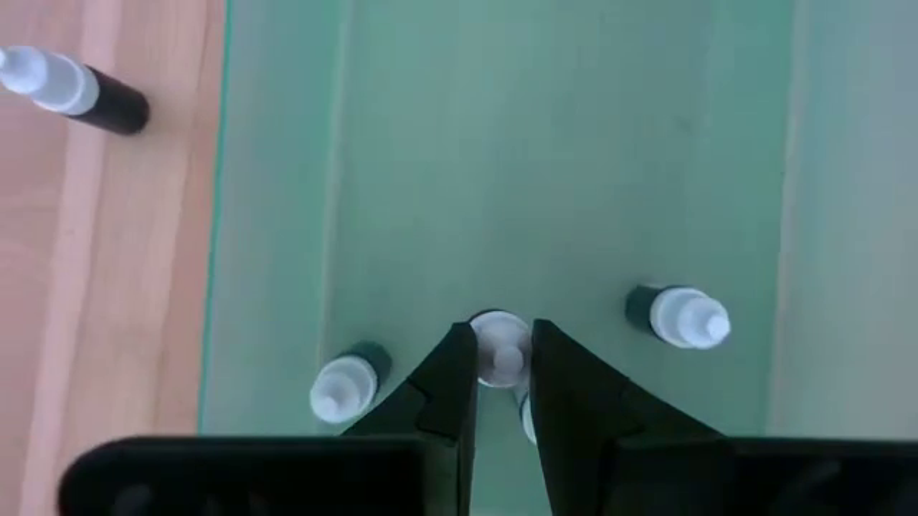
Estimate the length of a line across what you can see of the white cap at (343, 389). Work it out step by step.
Real size ≈ 2.0 cm
Edges: (328, 421), (359, 358)
Apparent size = √((359 − 328)² + (421 − 358)²) = 70 px
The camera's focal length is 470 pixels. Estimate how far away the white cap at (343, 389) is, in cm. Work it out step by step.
Depth = focal length × real size / apparent size = 470 × 2.0 / 70 = 13.4 cm
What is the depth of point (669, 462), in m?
0.04
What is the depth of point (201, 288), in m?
0.18
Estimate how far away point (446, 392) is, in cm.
6.9
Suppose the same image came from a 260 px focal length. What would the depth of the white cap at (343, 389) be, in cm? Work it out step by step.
Depth = focal length × real size / apparent size = 260 × 2.0 / 70 = 7.4 cm
